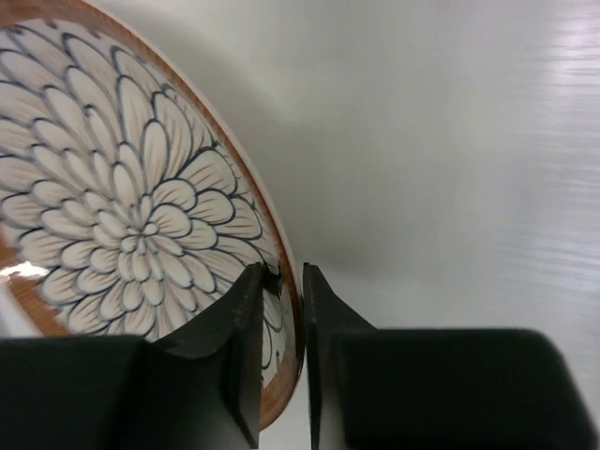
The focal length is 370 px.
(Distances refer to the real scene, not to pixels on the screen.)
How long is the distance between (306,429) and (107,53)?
0.664 feet

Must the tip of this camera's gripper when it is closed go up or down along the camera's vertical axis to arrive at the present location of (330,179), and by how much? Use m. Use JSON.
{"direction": "up", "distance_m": 0.035}

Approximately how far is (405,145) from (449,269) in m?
0.047

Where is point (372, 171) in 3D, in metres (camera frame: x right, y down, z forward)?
(0.024, -0.019, 0.128)

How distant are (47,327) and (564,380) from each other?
9.42 inches

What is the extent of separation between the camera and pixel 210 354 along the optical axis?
53 mm

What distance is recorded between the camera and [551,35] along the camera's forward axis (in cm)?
9.5

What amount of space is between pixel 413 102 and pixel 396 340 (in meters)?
0.098

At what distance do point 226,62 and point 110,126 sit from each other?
61mm

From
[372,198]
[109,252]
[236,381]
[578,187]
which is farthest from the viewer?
[109,252]

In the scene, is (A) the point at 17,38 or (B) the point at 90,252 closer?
(A) the point at 17,38

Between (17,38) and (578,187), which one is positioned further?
(17,38)

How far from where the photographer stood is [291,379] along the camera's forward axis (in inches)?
5.95

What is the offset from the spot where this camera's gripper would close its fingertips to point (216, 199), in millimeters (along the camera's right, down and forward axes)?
(-29, -29, 2)

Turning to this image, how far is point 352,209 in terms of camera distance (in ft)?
0.448

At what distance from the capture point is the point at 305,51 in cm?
12.1

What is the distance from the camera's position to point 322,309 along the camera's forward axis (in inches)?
3.66

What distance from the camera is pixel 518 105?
0.340ft

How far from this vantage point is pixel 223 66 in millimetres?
134

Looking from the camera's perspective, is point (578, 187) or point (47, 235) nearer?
point (578, 187)

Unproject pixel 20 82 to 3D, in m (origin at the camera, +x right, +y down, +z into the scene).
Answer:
(-0.119, -0.060, 0.153)

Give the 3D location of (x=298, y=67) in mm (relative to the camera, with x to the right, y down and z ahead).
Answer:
(-2, -53, 123)

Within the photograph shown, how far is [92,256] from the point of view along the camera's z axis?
188mm

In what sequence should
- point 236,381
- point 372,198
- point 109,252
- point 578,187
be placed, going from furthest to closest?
point 109,252, point 372,198, point 578,187, point 236,381

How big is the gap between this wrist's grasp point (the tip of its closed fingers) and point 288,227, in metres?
0.018

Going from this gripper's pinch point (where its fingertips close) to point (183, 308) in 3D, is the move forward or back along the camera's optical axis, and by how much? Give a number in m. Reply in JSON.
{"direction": "forward", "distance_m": 0.029}

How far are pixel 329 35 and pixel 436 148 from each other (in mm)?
50
